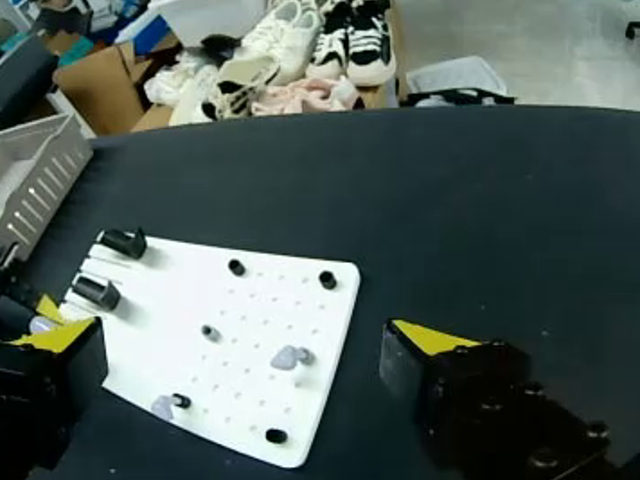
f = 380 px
point (417, 2) observed depth (mm): 2003
point (211, 0) range from camera (mm): 992
depth excess of point (516, 54) over point (4, 88) (mm): 565
camera depth of point (306, 326) (mm): 276
point (355, 416) depth value (mm): 240
point (416, 105) depth from viewpoint (mm): 1237
estimated 3D distance, point (211, 0) to point (355, 416) (mm): 1206
